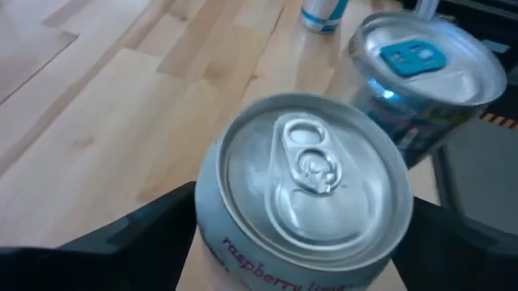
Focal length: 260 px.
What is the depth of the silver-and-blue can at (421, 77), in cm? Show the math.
Actual span ≈ 5.2 cm
Edge pixels: (367, 17), (463, 124)
Span in pixels = √((463 − 367)² + (124 − 17)²) = 144 px
Distance = focal length × actual span / span in pixels = 260 × 5.2 / 144 = 9.4 cm
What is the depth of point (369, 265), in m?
0.068
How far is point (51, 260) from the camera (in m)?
0.040
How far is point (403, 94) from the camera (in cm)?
8.4
